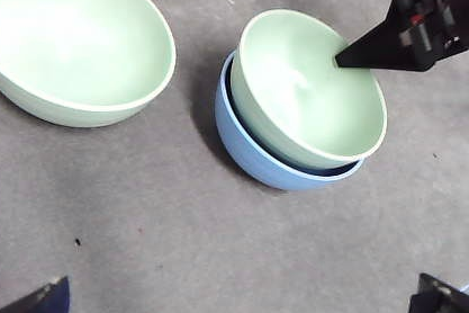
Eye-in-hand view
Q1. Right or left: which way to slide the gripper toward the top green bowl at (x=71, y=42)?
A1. Left.

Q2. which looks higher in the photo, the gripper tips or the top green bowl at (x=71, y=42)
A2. The top green bowl at (x=71, y=42).

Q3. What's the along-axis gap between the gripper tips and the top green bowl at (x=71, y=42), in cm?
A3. 30.0 centimetres.

